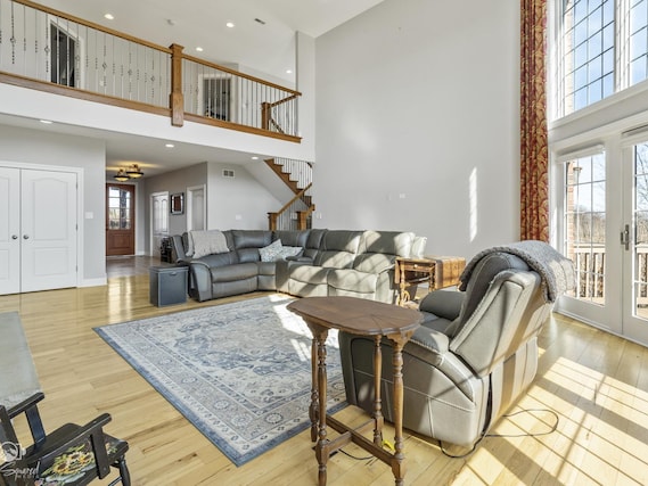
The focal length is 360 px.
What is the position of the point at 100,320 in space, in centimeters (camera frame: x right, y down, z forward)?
(-256, 89, 411)

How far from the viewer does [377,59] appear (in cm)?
663

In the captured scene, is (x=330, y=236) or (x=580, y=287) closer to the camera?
(x=580, y=287)

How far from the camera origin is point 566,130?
13.7ft

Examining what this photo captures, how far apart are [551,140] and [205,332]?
461 centimetres

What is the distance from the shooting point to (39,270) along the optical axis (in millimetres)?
5819

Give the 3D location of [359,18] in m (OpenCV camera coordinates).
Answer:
(0.69, -4.39, 6.97)

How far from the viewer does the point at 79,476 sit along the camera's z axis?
1079mm

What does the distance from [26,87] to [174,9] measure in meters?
3.68

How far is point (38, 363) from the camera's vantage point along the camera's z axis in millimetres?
2851

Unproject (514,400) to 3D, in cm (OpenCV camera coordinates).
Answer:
(117, 97, 218)

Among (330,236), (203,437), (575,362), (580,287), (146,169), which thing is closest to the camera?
(203,437)

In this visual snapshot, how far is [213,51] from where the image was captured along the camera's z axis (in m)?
8.60

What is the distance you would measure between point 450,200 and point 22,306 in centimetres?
621

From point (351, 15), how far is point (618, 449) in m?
7.66

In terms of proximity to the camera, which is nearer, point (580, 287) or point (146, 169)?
point (580, 287)

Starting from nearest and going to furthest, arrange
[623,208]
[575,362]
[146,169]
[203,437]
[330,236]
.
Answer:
[203,437] < [575,362] < [623,208] < [330,236] < [146,169]

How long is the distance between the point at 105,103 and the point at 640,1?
252 inches

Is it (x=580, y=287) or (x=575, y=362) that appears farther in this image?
(x=580, y=287)

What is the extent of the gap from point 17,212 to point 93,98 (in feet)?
7.57

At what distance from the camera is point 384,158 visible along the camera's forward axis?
6.55 metres

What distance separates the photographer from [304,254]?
6163 mm

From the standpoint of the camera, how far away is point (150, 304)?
485 cm
